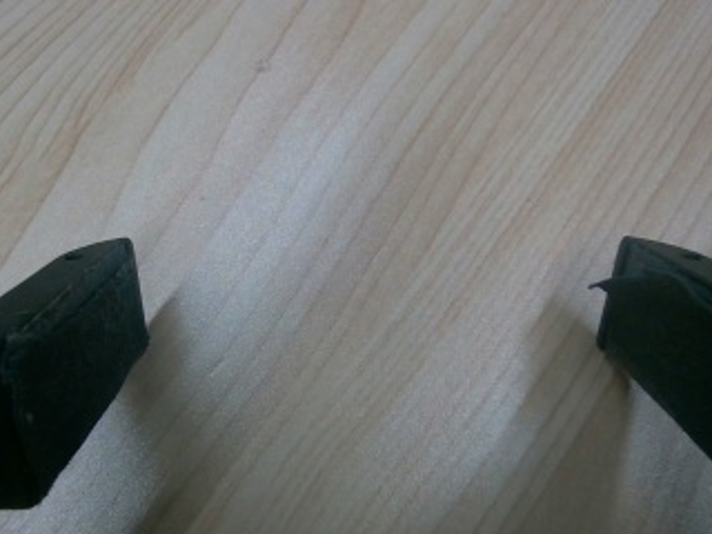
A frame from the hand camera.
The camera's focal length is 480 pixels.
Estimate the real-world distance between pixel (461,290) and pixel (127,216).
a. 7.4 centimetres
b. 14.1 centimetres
a.
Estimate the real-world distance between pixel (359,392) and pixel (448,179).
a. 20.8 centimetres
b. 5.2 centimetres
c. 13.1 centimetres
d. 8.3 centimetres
b.
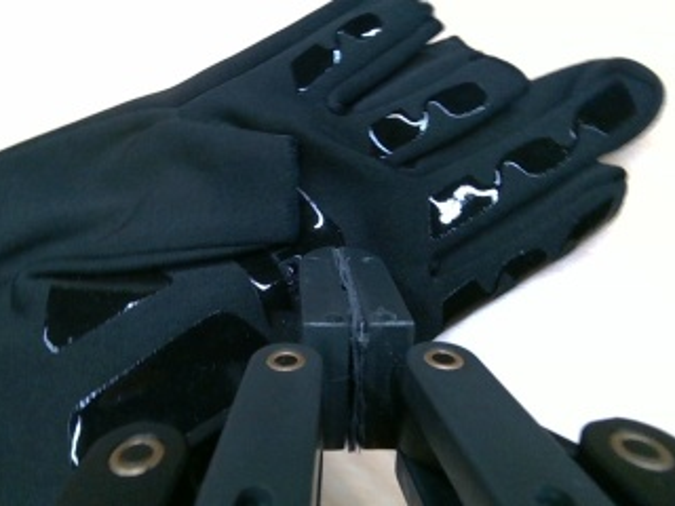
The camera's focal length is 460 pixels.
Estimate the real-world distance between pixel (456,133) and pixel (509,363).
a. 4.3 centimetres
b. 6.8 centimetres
b.
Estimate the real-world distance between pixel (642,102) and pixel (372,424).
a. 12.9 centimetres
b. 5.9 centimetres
a.
